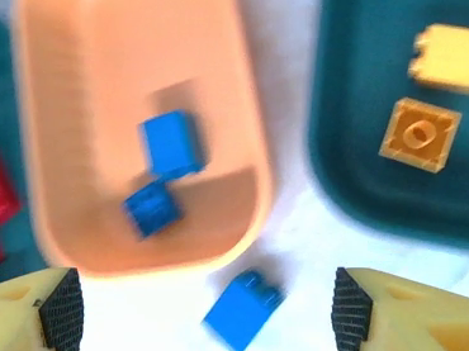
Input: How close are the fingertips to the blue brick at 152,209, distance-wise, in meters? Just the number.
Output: 0.265
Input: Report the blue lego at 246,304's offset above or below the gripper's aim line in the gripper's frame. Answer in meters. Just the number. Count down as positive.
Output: 0.176
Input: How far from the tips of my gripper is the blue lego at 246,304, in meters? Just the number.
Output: 0.237
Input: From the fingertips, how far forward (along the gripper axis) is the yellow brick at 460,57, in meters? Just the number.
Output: 0.196
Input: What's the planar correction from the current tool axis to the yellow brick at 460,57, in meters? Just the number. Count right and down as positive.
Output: [0.145, 0.026]
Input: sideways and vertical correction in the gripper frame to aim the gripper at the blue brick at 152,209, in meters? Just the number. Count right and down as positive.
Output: [-0.037, 0.148]
